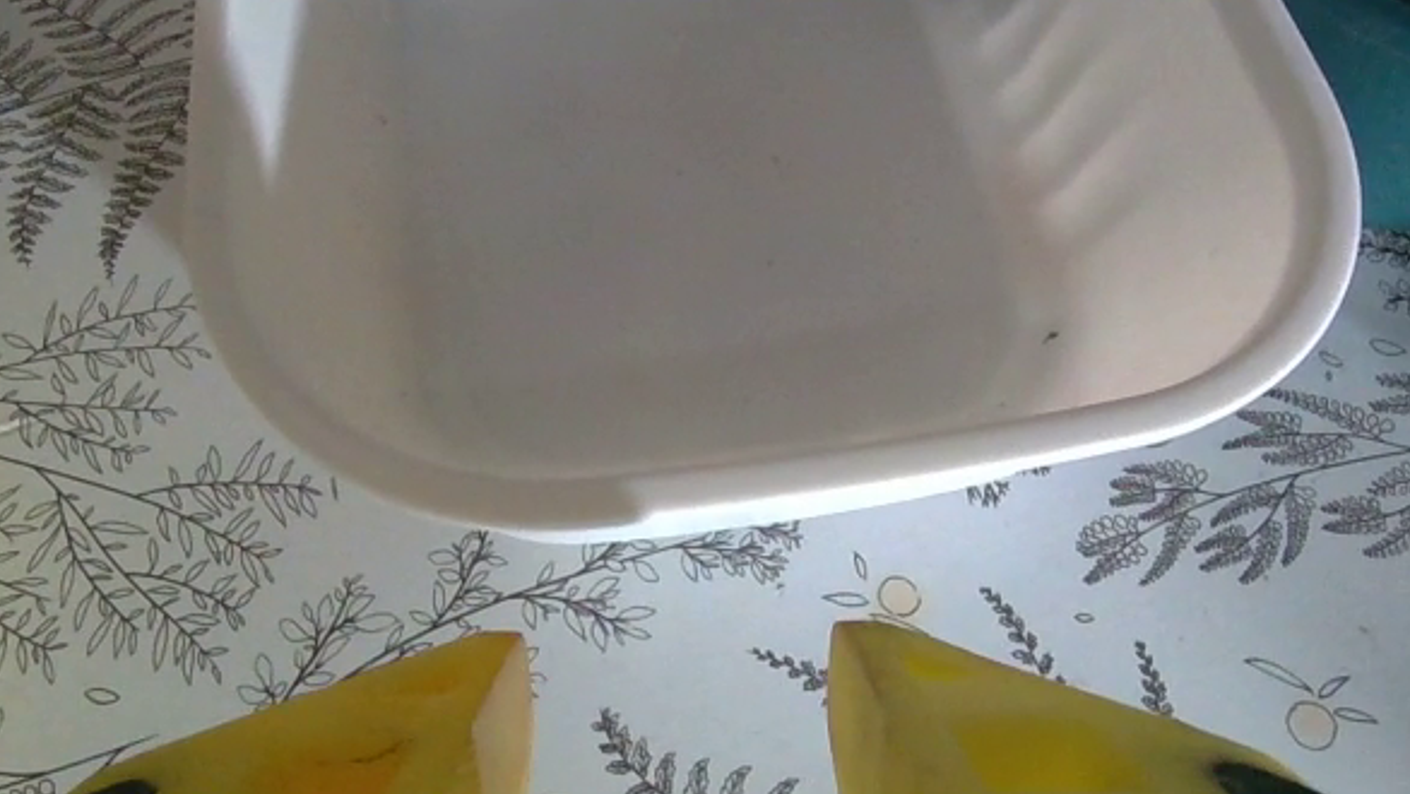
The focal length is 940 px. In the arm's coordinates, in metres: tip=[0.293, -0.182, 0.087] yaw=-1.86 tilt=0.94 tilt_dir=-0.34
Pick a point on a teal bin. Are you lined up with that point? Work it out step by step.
Teal bin: pixel (1363, 30)
Spot straight below the gripper: (655, 733)
Gap right in the image ≈ 0.111 m
Gap up in the image ≈ 0.097 m
Image right, in the arm's axes = (cos(yaw), sin(yaw)) = (cos(-1.86), sin(-1.86)) = (-0.285, -0.958)
Image up, in the arm's axes = (-sin(yaw), cos(yaw)) = (0.958, -0.285)
Move = gap right × image right + gap up × image up = 0.111 × (-0.285, -0.958) + 0.097 × (0.958, -0.285) = (0.061, -0.134) m
New position = tip + move = (0.293, -0.182) + (0.061, -0.134) = (0.354, -0.316) m
Distance to move = √(0.061² + (-0.134)²) = 0.147 m
Lined up (within 0.02 m)? 0.147 ≥ 0.02, so no
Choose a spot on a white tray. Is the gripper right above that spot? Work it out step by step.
White tray: pixel (715, 138)
Spot straight below the gripper: (655, 733)
Gap right in the image ≈ 0.014 m
Gap up in the image ≈ 0.120 m
Image right, in the arm's axes = (cos(yaw), sin(yaw)) = (cos(-1.86), sin(-1.86)) = (-0.285, -0.958)
Image up, in the arm's axes = (-sin(yaw), cos(yaw)) = (0.958, -0.285)
Move = gap right × image right + gap up × image up = 0.014 × (-0.285, -0.958) + 0.120 × (0.958, -0.285) = (0.111, -0.048) m
New position = tip + move = (0.293, -0.182) + (0.111, -0.048) = (0.404, -0.230) m
Distance to move = √(0.111² + (-0.048)²) = 0.121 m
Lined up (within 0.02 m)? 0.121 ≥ 0.02, so no
